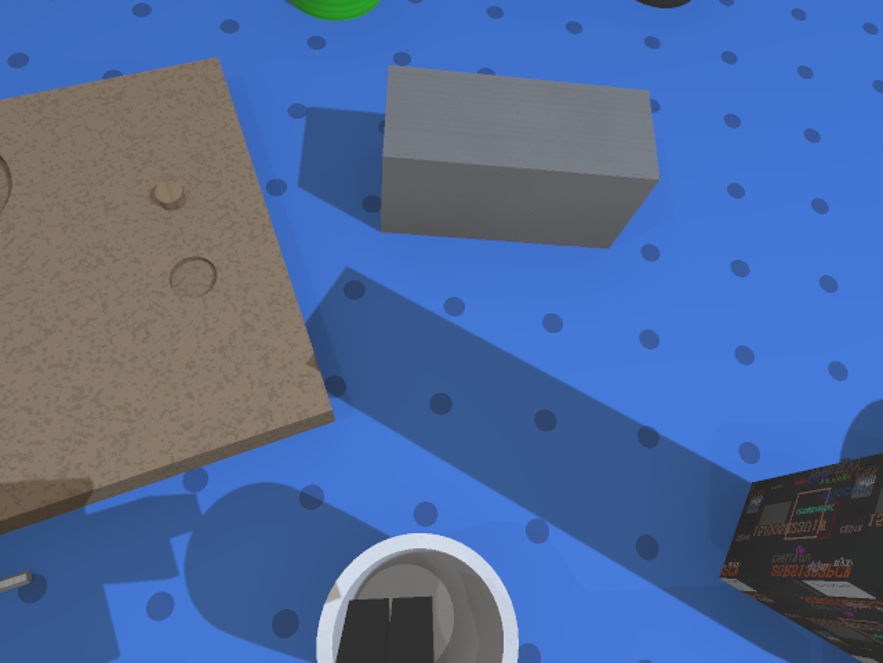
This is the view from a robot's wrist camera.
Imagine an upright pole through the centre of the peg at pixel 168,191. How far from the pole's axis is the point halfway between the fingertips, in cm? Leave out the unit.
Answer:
17.8
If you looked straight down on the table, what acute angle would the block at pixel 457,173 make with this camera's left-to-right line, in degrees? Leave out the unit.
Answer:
1
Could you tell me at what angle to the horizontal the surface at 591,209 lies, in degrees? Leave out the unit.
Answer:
90
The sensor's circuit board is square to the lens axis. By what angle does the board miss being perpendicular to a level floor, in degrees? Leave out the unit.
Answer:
68
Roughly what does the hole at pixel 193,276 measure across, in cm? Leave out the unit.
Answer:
1.8
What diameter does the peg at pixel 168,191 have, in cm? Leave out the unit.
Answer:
1.0
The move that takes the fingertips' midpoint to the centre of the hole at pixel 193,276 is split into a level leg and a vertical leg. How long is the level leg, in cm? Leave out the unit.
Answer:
14.2
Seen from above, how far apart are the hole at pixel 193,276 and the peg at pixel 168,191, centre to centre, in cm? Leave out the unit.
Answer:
3.7
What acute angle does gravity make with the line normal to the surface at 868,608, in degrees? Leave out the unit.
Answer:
90
